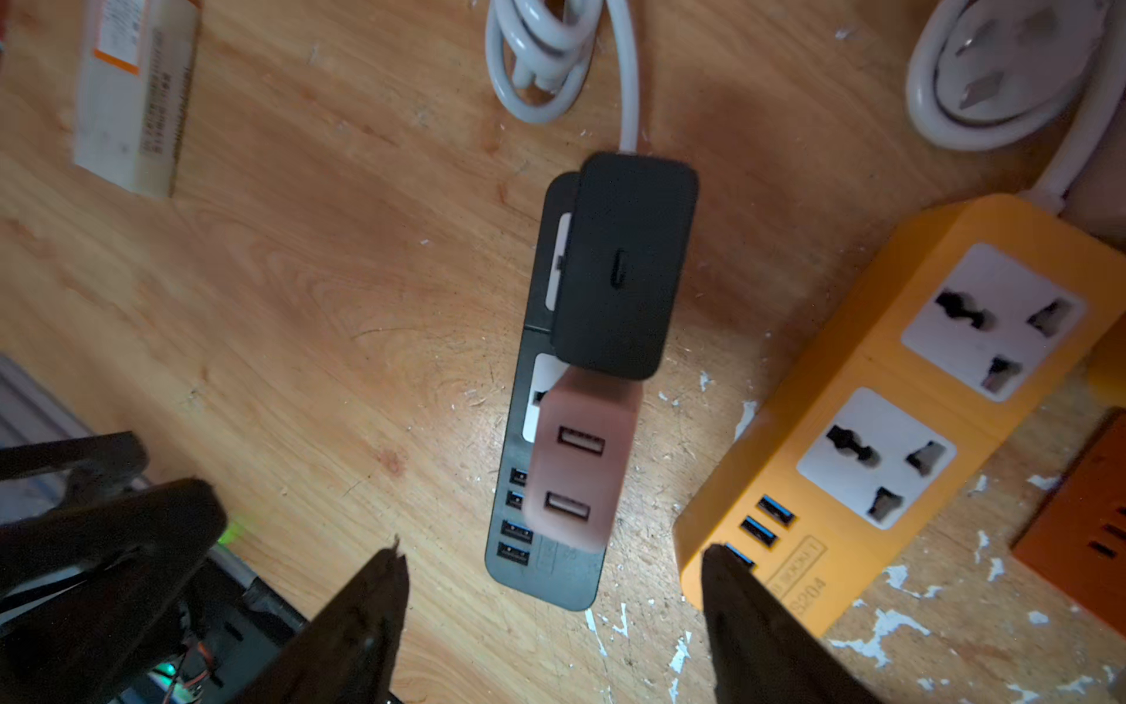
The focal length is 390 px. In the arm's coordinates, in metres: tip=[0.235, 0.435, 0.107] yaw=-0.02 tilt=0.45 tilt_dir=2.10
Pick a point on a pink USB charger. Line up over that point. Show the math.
Pink USB charger: pixel (580, 463)
Going straight down, the gripper lands at: (566, 537)
Offset right in the image ~ 0.004 m
Offset up in the image ~ 0.020 m
Image right, in the arm's axes = (cos(yaw), sin(yaw)) = (cos(-0.02), sin(-0.02)) = (1.000, -0.020)
Image up, in the arm's axes = (-sin(yaw), cos(yaw)) = (0.020, 1.000)
Move = offset right * image right + offset up * image up = 0.004 * (1.000, -0.020) + 0.020 * (0.020, 1.000) = (0.004, 0.020) m
New position = tip + move = (0.235, 0.435) + (0.004, 0.020) = (0.239, 0.455) m
Distance to move = sqrt(0.004**2 + 0.020**2) = 0.02040 m
Already lined up (within 0.02 m)? 0.02040 >= 0.02, so no
